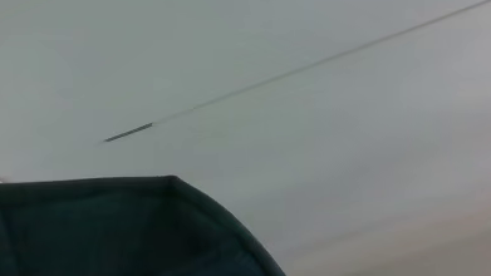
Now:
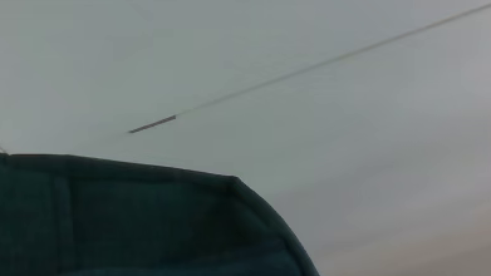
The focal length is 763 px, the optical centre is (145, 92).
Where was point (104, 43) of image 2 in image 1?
[73, 57]
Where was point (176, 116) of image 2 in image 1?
[153, 123]
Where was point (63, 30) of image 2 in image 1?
[29, 46]
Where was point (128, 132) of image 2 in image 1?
[103, 141]
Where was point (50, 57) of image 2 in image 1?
[18, 72]
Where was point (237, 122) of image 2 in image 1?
[215, 128]
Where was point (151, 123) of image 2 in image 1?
[126, 132]
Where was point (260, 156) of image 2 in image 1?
[239, 160]
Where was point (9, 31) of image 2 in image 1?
out of view
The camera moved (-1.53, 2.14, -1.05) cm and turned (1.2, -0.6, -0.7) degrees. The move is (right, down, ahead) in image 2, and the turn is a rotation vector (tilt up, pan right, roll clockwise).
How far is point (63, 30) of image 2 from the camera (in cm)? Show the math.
In image 1: (29, 46)
Lens distortion: small
With the camera's turn undone = (29, 46) rotated by (-1.2, 0.6, 0.7) degrees = (38, 61)
Shift in y = 61 - 30 = 31 px
Pixels from centre = 61 - 92 = -31 px
Depth = (focal length · move down - pixels from centre · move ahead) / shift = (763 · 2.14 - (-31) · (-1.05)) / 31 = (1632.82 - 32.55) / 31 = 1600.27 / 31 = 51.6 cm
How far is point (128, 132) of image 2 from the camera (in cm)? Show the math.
In image 1: (103, 141)
Lens distortion: small
With the camera's turn undone = (103, 141) rotated by (-1.2, 0.6, 0.7) degrees = (110, 157)
Shift in y = 157 - 132 = 25 px
Pixels from centre = 157 - 92 = 65 px
Depth = (focal length · move down - pixels from centre · move ahead) / shift = (763 · 2.14 - 65 · (-1.05)) / 25 = (1632.82 - (-68.25)) / 25 = 1701.07 / 25 = 68.0 cm
